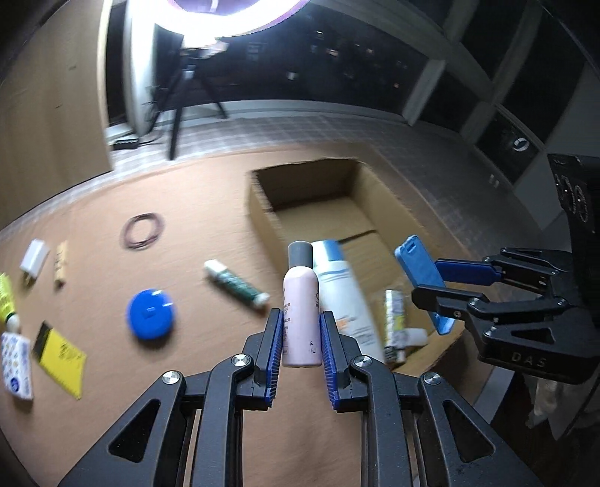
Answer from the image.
Q1. Flicking between left and right images of a stereo camera here, which would appear to jump less: the pink bottle at (301, 311) or the blue round lid?
A1. the blue round lid

Q2. Looking at this photo's reflection in a mirror, which side of the picture is the blue round lid on, right or left?
A2. right

Q3. To put a marker next to the blue round lid on the side nearest the pink bottle at (301, 311), should it go on the right or left of the blue round lid in the photo?
A3. right

Q4. If a torch held at the camera lights two identical objects, which ends up lit more weakly, the blue round lid or the pink bottle at (301, 311)?
A4. the blue round lid

